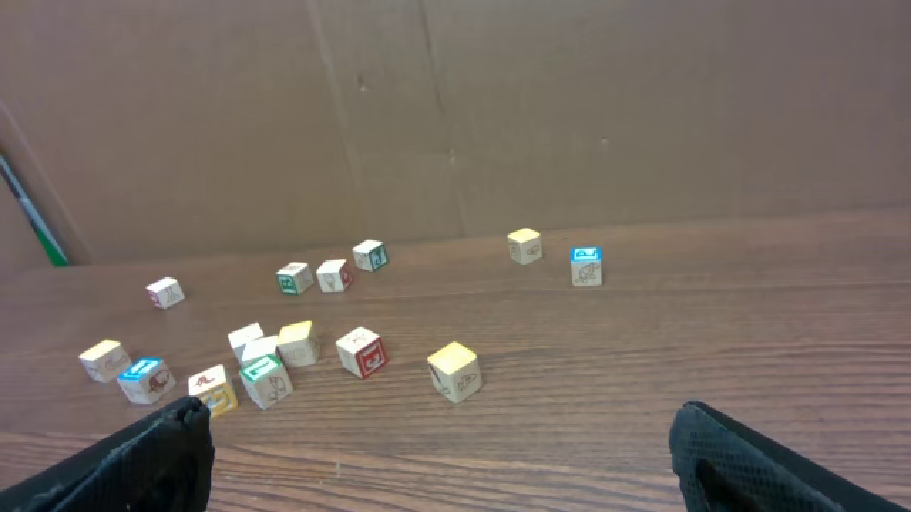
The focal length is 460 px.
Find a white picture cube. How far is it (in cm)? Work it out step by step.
Pixel: (147, 379)
Opposite edges: (127, 397), (165, 365)
Size in the image = sqrt((165 - 127)^2 + (397 - 365)^2) = 50 px
Real size: about 4.4 cm
Depth = focal length * real size / size in the image = 460 * 4.4 / 50 = 40.5 cm
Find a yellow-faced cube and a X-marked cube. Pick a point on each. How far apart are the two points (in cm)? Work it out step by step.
Yellow-faced cube: pixel (209, 384), depth: about 39.1 cm
X-marked cube: pixel (453, 361), depth: about 35.5 cm
Offset across the image: about 20.9 cm
Depth offset = 39.1 - 35.5 = 3.6 cm
Total distance = sqrt(offset across the image^2 + depth offset^2) = sqrt(20.9^2 + 3.6^2) = 21.2 cm
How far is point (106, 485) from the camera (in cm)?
6.4
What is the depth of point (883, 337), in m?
0.337
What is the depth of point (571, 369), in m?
0.370
